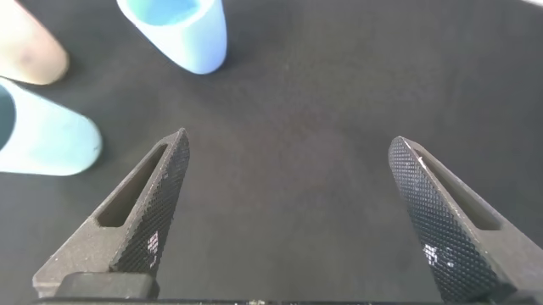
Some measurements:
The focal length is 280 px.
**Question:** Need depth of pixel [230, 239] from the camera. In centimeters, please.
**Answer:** 27.8

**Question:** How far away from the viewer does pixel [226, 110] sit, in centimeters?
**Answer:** 30.2

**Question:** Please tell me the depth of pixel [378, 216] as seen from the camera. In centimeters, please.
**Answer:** 27.7

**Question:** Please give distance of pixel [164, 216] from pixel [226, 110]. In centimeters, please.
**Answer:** 21.9

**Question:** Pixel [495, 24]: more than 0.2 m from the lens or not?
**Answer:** Yes.

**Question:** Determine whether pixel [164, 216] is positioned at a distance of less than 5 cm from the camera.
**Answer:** No.

